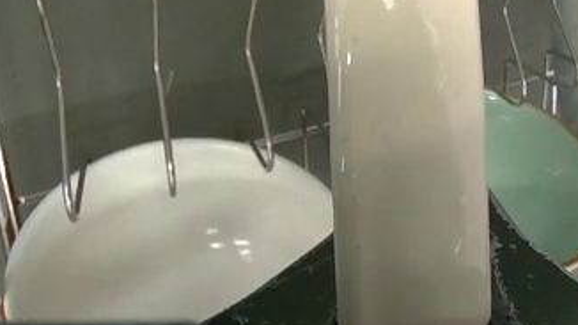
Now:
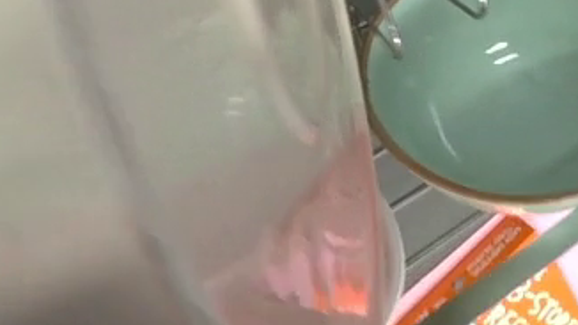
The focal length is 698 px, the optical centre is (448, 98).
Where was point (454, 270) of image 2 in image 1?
out of view
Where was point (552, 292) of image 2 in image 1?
out of view
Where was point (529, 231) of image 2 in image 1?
out of view
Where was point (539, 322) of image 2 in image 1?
out of view
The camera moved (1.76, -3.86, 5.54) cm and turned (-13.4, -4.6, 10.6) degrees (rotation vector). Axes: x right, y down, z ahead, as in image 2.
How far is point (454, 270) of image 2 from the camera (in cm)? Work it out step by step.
Match in image 1: out of view, so can't triangulate
Estimated depth ≈ 40.8 cm
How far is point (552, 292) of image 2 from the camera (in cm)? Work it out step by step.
Match in image 1: out of view, so can't triangulate
Estimated depth ≈ 42.9 cm
